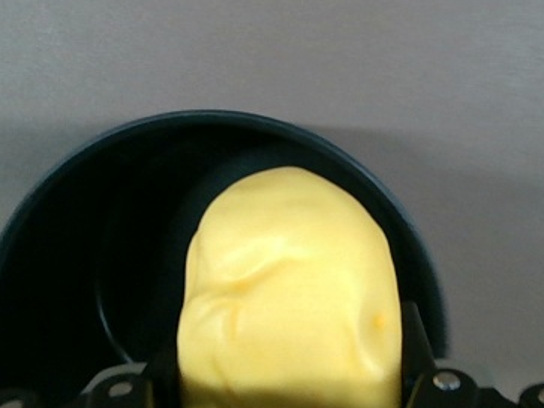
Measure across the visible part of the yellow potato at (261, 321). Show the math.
Real size ≈ 4.8 cm
Edges: (179, 321), (400, 321)
Size in pixels = 400 − 179 = 221 px
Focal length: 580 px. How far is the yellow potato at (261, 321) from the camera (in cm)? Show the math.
Depth = focal length × real size ÷ size in pixels = 580 × 4.8 ÷ 221 = 12.6 cm
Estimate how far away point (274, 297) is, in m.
0.12
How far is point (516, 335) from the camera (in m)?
0.29
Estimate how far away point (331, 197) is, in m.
0.14
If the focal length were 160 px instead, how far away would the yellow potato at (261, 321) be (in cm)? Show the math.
Depth = focal length × real size ÷ size in pixels = 160 × 4.8 ÷ 221 = 3.5 cm
